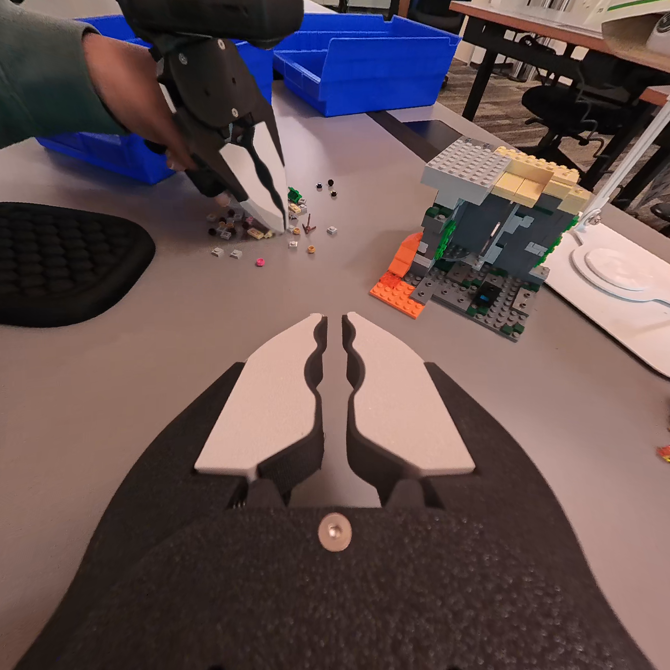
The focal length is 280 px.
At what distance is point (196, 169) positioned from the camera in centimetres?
24.7

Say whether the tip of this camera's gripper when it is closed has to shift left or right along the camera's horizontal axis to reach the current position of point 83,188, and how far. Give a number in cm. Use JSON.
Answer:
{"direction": "left", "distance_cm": 28.8}

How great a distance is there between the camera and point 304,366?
93mm

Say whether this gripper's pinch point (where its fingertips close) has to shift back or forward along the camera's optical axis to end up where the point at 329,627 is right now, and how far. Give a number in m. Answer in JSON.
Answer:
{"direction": "back", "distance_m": 0.104}

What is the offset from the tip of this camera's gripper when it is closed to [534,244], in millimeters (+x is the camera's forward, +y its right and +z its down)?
(107, 178, -73)

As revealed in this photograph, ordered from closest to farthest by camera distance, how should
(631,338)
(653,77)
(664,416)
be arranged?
(664,416), (631,338), (653,77)

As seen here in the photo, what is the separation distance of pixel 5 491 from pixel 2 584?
4.4 cm

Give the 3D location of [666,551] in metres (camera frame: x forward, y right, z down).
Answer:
(0.159, 0.187, 0.122)

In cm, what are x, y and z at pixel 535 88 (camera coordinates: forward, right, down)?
(173.1, 123.4, -152.0)

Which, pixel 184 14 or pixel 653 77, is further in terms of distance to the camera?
pixel 653 77

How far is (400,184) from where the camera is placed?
386 mm

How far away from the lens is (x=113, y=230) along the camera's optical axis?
25.4 cm

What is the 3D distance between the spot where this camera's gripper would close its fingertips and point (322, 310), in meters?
0.101

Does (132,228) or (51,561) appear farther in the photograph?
(132,228)

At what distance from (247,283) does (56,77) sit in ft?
0.630

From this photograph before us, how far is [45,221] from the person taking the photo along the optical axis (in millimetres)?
253

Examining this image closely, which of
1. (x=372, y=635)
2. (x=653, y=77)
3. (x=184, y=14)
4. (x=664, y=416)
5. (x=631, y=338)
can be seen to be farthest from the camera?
(x=653, y=77)

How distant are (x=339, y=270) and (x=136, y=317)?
177 mm

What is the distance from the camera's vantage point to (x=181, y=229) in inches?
11.50

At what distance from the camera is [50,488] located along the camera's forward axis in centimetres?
15.4

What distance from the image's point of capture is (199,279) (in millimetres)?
254

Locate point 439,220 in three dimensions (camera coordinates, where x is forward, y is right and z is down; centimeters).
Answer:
(21.7, 8.1, -8.8)

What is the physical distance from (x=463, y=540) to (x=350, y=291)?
0.225 m

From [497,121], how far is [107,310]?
3.718 meters

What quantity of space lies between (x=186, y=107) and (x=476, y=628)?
288 millimetres

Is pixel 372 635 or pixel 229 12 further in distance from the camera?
pixel 229 12

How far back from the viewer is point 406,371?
92 millimetres
